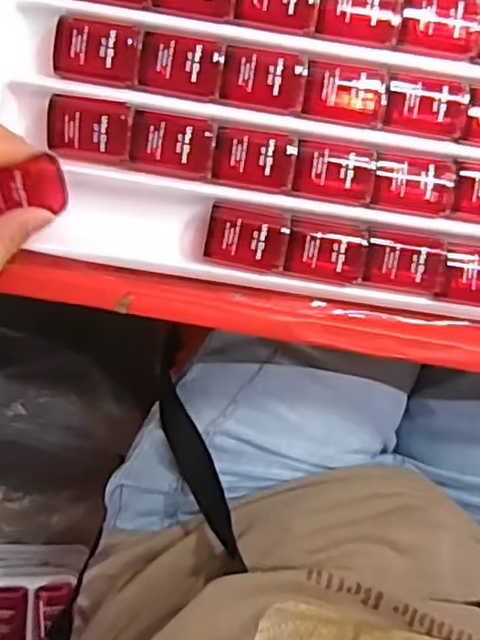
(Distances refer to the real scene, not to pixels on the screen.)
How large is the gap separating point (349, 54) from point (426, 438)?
11.13 inches

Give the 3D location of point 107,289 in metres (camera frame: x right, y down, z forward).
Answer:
(-0.071, -0.017, 0.345)

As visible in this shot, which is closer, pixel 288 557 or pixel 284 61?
pixel 284 61

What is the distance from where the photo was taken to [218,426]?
43.2cm

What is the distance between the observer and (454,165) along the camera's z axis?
1.080 ft

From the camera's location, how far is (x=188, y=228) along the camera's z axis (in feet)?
1.14

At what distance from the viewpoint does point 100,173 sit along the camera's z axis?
0.33m

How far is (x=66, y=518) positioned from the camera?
702 millimetres

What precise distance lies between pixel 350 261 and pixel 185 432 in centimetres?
17.0

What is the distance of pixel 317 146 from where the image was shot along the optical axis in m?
0.33

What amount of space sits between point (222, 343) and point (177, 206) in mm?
143

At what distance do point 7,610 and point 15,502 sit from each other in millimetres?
100

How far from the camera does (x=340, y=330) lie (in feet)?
1.18

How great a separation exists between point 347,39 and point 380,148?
0.194ft

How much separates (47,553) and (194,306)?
0.47 m

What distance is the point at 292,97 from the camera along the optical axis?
32.0 cm

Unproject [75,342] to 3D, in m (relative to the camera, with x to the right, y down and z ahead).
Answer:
(-0.234, 0.029, 0.929)

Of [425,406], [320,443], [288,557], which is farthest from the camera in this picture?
[425,406]

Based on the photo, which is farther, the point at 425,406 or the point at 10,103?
the point at 425,406

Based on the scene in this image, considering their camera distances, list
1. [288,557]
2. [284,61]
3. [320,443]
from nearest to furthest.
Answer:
1. [284,61]
2. [288,557]
3. [320,443]

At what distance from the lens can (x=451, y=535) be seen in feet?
1.24

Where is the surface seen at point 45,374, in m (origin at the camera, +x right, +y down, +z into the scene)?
(-0.270, 0.072, 0.919)
